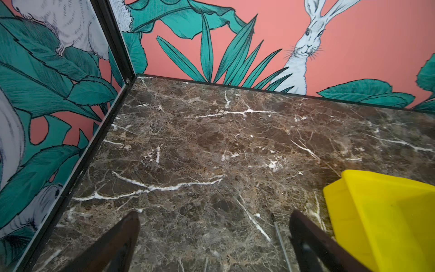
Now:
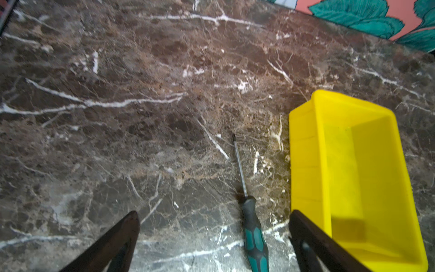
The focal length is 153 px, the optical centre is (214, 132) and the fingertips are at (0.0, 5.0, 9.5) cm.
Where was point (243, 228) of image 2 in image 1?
out of view
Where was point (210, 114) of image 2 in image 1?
[247, 193]
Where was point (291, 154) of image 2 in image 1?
[336, 236]
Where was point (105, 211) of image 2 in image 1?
out of view
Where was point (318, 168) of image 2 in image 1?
[372, 256]
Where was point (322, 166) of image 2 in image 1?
[375, 253]
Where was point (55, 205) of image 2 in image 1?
out of view
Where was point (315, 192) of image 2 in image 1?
out of view
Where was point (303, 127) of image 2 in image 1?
[342, 206]
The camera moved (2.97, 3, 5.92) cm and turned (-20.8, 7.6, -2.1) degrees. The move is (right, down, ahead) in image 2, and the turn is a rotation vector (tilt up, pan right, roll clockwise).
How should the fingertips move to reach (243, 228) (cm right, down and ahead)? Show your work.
Match in image 1: out of view, so can't triangulate
Depth by eye ≈ 23.5 cm
Right of the camera ≈ 4.4 cm
Down from the camera ≈ 13.8 cm
From the fingertips = (right, down, depth) - fingertips = (4.4, 13.8, 23.5) - (0.0, 5.0, 9.5) = (4.4, 8.8, 14.0) cm
Between the fingers? no
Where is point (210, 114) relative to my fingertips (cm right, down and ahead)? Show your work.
Match in image 1: (247, 193)
Lens distortion: small, but non-square pixels can throw off triangulation
Depth by eye ≈ 27.9 cm
Right of the camera = (x - centre x) × depth / focal length = (210 - 214) × 27.9 / 153 = -0.7 cm
Down from the camera = (y - centre y) × depth / focal length = (114 - 132) × 27.9 / 153 = -3.3 cm
From the fingertips = (right, down, depth) - fingertips = (-0.7, -3.3, 27.9) - (0.0, 5.0, 9.5) = (-0.7, -8.3, 18.4) cm
Between the fingers? no
